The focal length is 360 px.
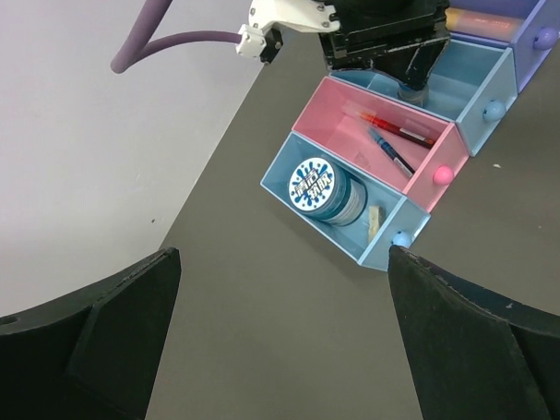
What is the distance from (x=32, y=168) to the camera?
45.5 centimetres

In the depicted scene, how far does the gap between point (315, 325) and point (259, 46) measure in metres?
0.302

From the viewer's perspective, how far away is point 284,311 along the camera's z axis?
450 mm

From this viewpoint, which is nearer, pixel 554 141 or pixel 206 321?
pixel 554 141

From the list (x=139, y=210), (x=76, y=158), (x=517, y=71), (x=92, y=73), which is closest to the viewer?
(x=517, y=71)

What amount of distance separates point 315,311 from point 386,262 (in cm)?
11.3

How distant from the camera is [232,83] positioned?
0.581 metres

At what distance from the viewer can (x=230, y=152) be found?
0.592 metres

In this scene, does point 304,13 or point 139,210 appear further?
point 139,210

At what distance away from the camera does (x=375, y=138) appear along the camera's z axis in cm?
42.3

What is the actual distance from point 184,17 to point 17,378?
0.526 meters

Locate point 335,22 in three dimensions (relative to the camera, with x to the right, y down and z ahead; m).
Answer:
(0.043, -0.146, 0.279)

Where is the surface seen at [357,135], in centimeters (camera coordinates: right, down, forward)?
(9.7, -9.3, 44.9)

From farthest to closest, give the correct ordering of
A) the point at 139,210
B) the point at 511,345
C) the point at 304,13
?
the point at 139,210 → the point at 304,13 → the point at 511,345

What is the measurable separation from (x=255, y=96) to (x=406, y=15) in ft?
1.162

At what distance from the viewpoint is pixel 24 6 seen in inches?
14.95

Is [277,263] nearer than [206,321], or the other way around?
[277,263]

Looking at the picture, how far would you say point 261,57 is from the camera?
300 mm

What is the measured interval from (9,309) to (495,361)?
0.634 metres

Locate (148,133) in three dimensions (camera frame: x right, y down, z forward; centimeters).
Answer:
(-19.6, -11.3, 53.1)

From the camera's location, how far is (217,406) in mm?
473

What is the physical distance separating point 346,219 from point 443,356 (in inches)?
12.21

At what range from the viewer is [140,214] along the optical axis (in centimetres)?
58.6
